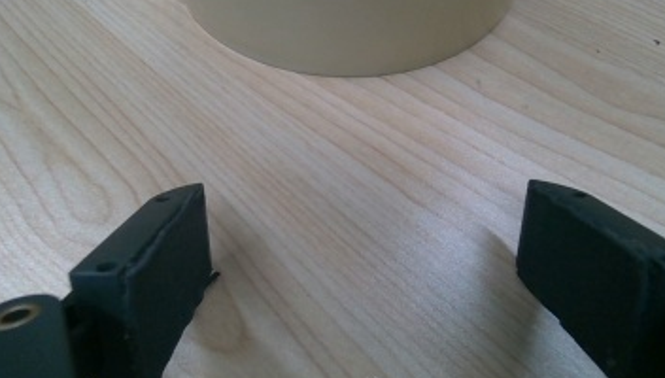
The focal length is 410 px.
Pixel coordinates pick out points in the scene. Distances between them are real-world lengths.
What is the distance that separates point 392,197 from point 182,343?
6.4 centimetres

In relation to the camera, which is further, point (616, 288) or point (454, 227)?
point (454, 227)

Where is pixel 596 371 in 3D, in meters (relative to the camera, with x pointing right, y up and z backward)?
(0.060, -0.041, -0.094)

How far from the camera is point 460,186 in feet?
0.38

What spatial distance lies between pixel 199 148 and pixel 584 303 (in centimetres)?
10.2

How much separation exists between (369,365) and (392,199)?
0.04 metres

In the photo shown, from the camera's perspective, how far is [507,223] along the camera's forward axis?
4.36 inches

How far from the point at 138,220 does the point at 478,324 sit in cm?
7.9

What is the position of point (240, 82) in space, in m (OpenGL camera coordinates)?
(-0.030, 0.035, -0.132)

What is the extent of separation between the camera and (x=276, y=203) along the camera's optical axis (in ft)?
0.37

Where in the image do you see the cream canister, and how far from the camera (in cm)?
(346,6), 9.5 cm

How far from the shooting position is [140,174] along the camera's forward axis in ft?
0.38

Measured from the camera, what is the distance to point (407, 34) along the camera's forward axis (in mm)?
121

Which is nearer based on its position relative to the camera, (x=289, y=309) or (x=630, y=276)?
(x=630, y=276)

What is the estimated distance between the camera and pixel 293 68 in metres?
0.13

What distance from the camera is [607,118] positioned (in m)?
0.13

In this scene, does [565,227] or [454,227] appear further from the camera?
[454,227]

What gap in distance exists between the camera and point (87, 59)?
137 mm
